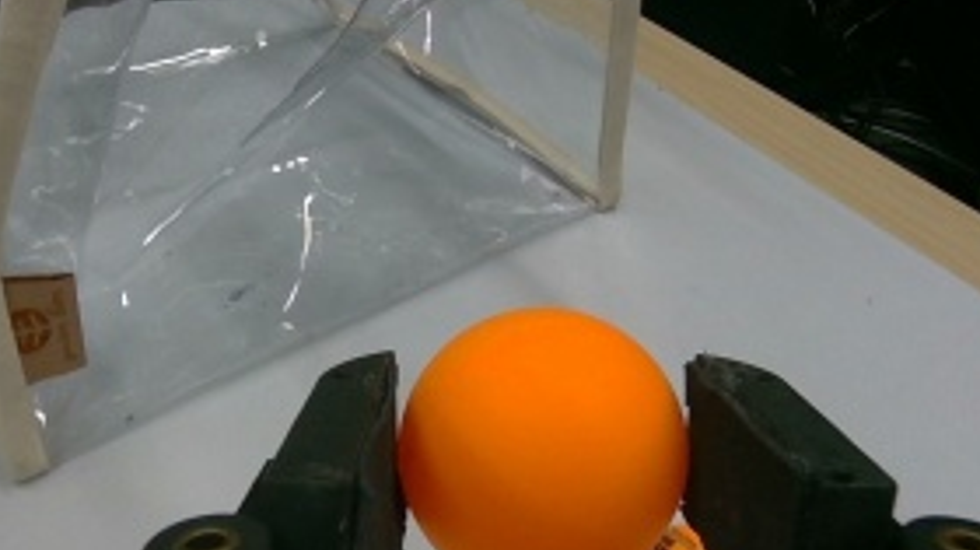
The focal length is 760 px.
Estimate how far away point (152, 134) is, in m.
0.335
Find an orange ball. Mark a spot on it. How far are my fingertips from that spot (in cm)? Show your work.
Where the fingertips would meet: pixel (541, 414), depth ≈ 11.2 cm
Orange ball: pixel (540, 453), depth ≈ 7.5 cm
Forward = object depth − fingertip depth = 7.5 − 11.2 = -3.7 cm
Right of the fingertips ≈ -0.3 cm
Down from the fingertips ≈ 0.2 cm
Distance = √(forward² + right² + down²) = √((-3.7)² + (-0.3)² + 0.2²) = 3.7 cm
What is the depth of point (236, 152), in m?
0.333
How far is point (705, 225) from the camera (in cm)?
33.2
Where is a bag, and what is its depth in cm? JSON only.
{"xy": [176, 152], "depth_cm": 32.8}
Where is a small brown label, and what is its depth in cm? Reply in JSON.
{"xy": [36, 292], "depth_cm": 20.1}
